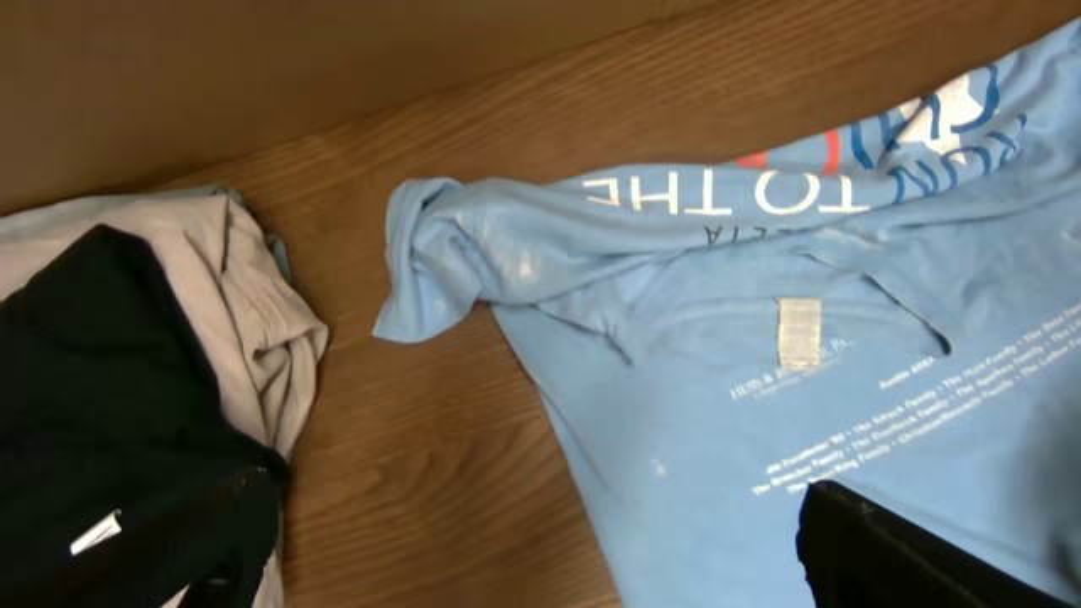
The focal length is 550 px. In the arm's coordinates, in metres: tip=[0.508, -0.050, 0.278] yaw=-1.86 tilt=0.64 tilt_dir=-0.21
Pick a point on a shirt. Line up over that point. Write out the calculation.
Shirt: at (710, 389)
Going straight down, the gripper lands at: (565, 428)
Offset right in the picture ≈ 0.097 m
Offset up in the picture ≈ 0.027 m
Picture right, in the arm's axes = (cos(yaw), sin(yaw)) = (cos(-1.86), sin(-1.86)) = (-0.285, -0.958)
Picture up, in the arm's axes = (-sin(yaw), cos(yaw)) = (0.958, -0.285)
Move = offset right × picture right + offset up × picture up = 0.097 × (-0.285, -0.958) + 0.027 × (0.958, -0.285) = (-0.002, -0.101) m
Target = tip + move = (0.508, -0.050) + (-0.002, -0.101) = (0.506, -0.151) m
Distance to move = √((-0.002)² + (-0.101)²) = 0.101 m
Lined up before the move (within 0.02 m)? 0.101 ≥ 0.02, so no
